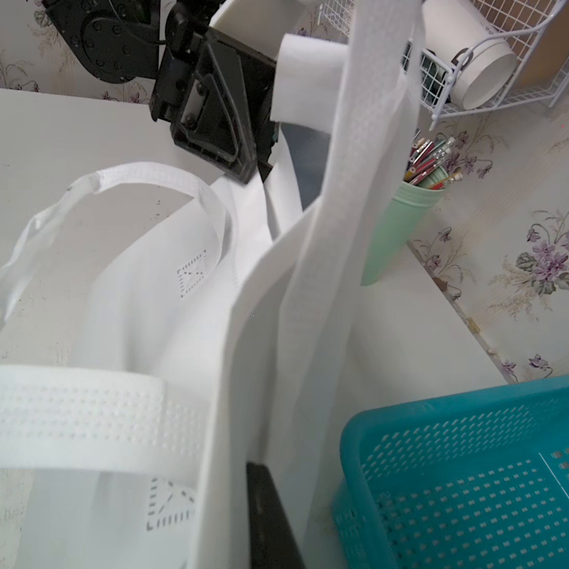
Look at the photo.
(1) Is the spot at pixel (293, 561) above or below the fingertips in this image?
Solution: Below.
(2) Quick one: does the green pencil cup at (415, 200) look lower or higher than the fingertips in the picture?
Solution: Higher.
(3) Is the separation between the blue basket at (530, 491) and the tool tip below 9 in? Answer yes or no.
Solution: No.
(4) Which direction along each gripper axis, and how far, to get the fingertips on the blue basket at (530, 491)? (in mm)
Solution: Right by 312 mm / down by 264 mm / forward by 183 mm.
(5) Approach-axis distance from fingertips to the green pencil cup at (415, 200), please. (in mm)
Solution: Approx. 335 mm.
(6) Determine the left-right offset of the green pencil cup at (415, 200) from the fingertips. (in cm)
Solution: Right by 20.0 cm.
